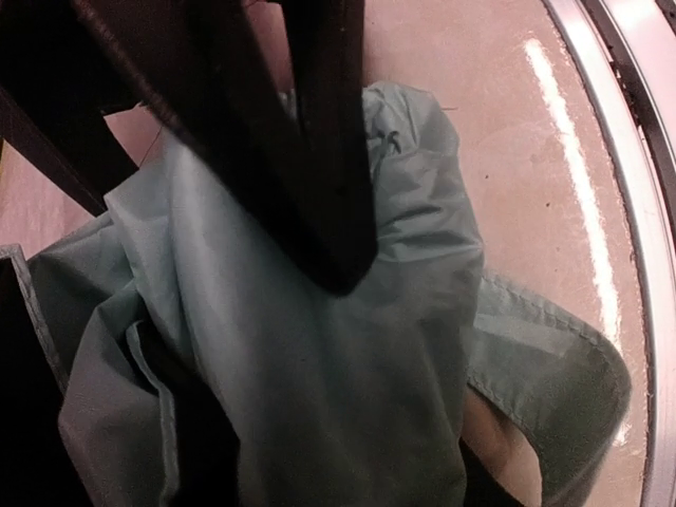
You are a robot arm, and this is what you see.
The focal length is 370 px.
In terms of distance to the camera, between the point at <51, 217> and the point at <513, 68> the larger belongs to the point at <51, 217>.
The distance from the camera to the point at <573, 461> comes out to 8cm.
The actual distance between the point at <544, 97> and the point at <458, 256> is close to 5cm.
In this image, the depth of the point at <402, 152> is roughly 9cm.
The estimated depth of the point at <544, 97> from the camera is 9cm.
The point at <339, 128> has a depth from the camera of 7cm.
